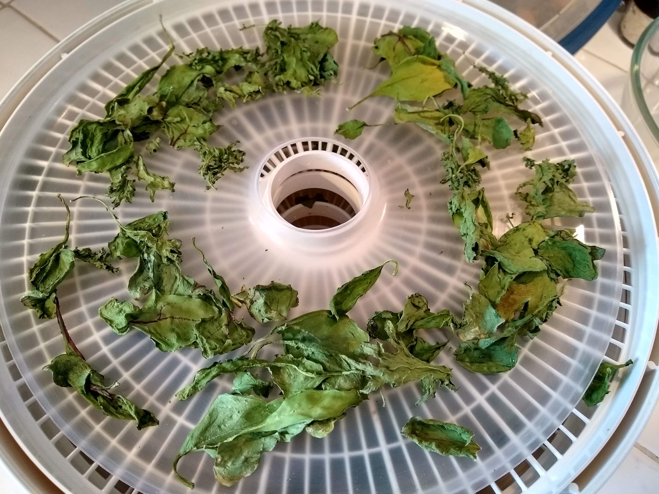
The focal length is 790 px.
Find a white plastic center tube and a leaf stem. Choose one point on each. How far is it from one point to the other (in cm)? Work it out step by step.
White plastic center tube: pixel (315, 178), depth ~ 47.0 cm
Leaf stem: pixel (65, 332), depth ~ 41.1 cm
Difference in the image plane ~ 15.4 cm
Depth difference = 47.0 - 41.1 = 5.9 cm
Total distance = sqrt(difference in the image plane**2 + depth difference**2) = sqrt(15.4**2 + 5.9**2) = 16.5 cm
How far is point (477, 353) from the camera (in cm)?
41.0
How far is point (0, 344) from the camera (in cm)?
41.6
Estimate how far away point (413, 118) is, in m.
0.45
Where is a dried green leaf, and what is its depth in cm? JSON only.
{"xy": [257, 427], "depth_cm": 37.9}
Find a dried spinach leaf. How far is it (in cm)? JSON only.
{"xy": [441, 437], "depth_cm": 39.5}
